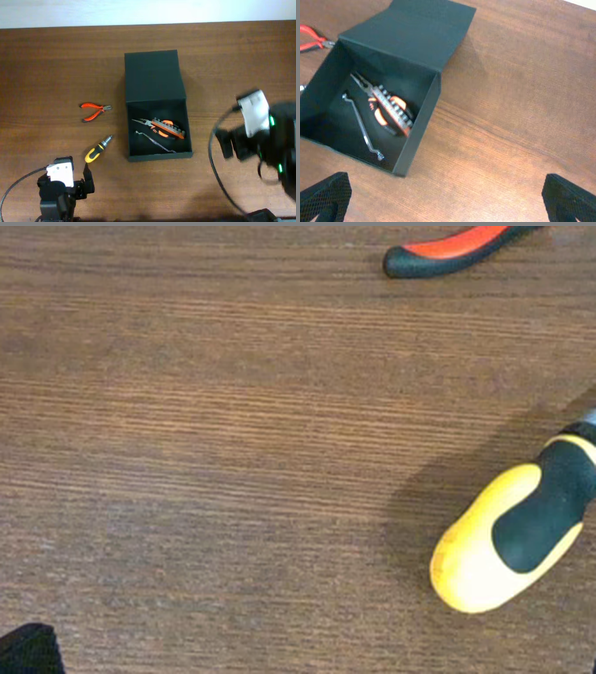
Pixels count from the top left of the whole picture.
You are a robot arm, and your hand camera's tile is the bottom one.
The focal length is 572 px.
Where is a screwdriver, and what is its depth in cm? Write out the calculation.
Pixel: (538, 499)
Endpoints: (520, 464), (583, 526)
Size in the image = sqrt((583 - 520)**2 + (526 - 464)**2) = 88 px
True size ~ 2.6 cm
Distance = focal length * true size / size in the image = 572 * 2.6 / 88 = 16.9 cm
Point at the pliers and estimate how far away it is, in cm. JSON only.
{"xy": [481, 244], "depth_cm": 24.3}
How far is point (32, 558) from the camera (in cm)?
19.5
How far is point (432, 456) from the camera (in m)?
0.209
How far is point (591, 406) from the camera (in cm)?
21.6
